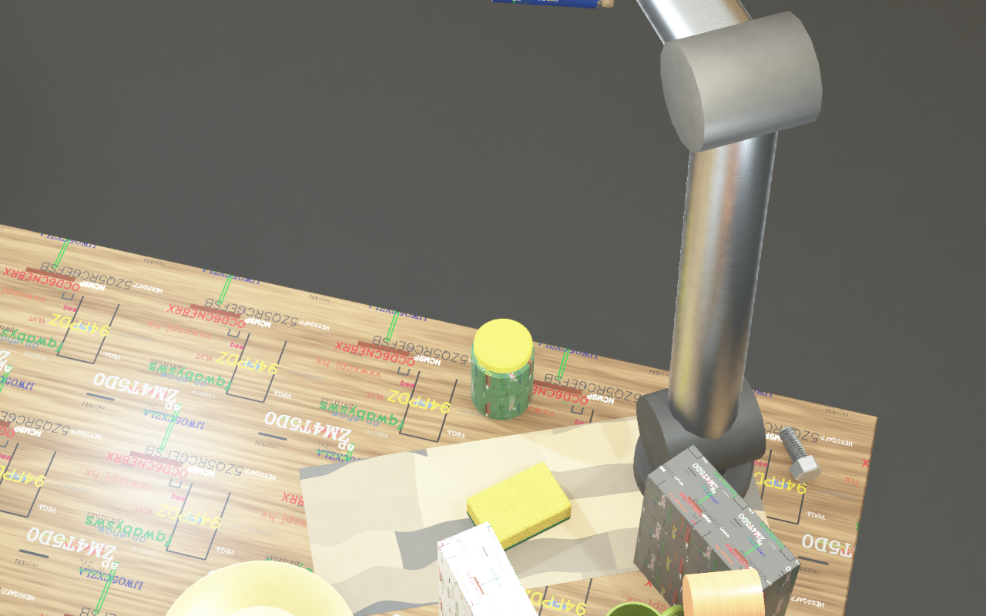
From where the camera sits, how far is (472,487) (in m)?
2.371

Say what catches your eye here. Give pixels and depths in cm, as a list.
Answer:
- box [706, 533]: 210.4 cm
- sponge [521, 506]: 232.0 cm

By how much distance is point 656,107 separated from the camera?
3.613 m

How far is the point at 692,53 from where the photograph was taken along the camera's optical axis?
181.1cm

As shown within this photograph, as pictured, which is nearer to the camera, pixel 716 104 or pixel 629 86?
pixel 716 104

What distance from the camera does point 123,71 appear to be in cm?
364.4

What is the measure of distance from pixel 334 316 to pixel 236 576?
1.248 ft

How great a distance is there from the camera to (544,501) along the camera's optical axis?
2324 mm

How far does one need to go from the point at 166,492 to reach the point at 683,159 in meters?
1.470

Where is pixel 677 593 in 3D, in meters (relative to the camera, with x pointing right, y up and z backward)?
(0.207, -0.321, -2.248)

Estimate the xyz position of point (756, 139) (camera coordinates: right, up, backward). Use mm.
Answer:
(245, 157, -1867)

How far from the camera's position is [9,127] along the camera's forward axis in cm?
357.0

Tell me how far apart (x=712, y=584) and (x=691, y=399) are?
1.015ft

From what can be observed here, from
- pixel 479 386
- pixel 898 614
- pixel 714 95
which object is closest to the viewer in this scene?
pixel 714 95

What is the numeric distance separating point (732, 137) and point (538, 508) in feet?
2.105

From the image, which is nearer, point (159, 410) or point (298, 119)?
point (159, 410)

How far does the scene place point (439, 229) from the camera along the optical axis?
11.340 feet

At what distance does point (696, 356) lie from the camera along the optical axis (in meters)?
2.135
